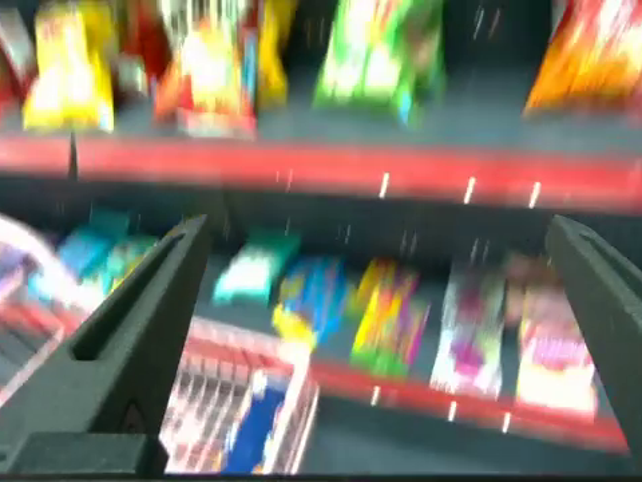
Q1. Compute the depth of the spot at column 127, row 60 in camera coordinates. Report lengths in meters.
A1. Maybe 0.739 meters.

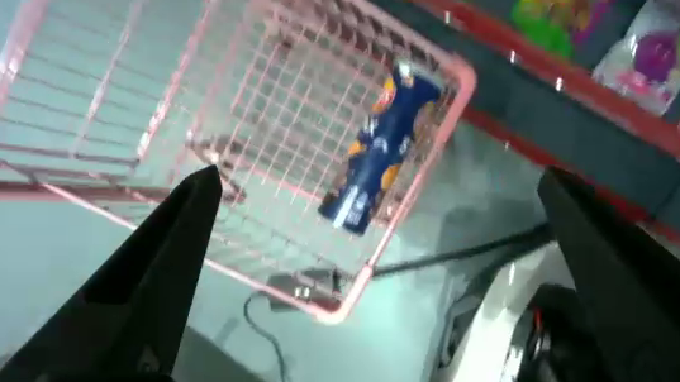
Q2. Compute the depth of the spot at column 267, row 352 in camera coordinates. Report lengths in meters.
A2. Maybe 1.238 meters.

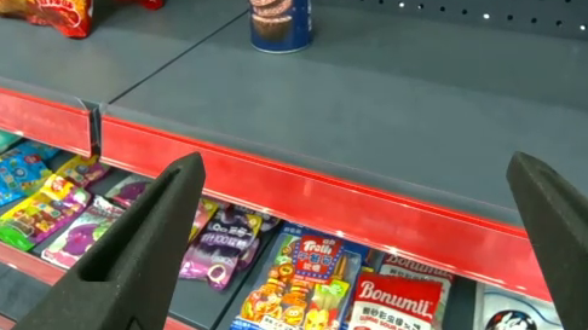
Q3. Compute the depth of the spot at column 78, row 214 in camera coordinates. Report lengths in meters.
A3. Maybe 0.846 meters.

